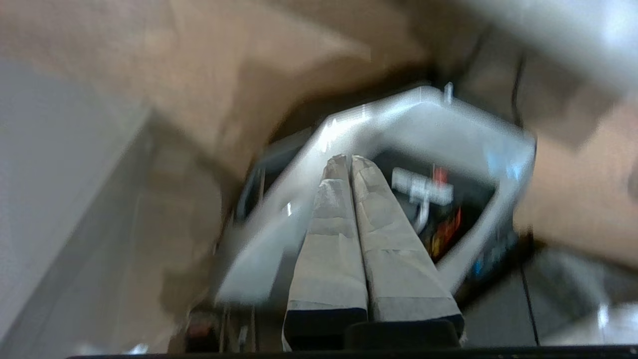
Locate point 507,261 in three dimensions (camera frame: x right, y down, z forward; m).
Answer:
(0.664, 0.279, 1.146)

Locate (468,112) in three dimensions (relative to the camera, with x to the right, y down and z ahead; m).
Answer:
(0.228, -0.109, 0.501)

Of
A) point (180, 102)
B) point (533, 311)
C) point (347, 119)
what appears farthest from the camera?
point (533, 311)

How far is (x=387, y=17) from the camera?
0.641 m

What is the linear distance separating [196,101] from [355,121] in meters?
0.389

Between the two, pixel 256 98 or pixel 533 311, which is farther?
pixel 533 311

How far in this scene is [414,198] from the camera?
0.607m

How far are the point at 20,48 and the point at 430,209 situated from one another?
853mm

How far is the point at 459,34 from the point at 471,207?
0.361 meters

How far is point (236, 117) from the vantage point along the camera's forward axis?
0.733m

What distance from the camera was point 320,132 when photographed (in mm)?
514

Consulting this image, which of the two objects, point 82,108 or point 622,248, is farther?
point 622,248

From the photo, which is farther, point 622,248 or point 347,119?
point 622,248

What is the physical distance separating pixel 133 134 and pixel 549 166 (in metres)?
1.073

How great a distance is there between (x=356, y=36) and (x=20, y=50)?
63.8cm

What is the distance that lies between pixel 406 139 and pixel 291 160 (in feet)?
0.627

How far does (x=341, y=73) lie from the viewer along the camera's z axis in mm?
700

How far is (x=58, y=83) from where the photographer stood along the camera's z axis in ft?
2.112

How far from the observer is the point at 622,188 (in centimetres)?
102.2

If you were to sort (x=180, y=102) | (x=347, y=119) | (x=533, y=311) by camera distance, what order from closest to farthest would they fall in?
1. (x=347, y=119)
2. (x=180, y=102)
3. (x=533, y=311)

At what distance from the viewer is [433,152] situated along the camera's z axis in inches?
21.16

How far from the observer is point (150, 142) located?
0.730 meters

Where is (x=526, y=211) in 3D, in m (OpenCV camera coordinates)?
(0.663, 0.091, 1.042)
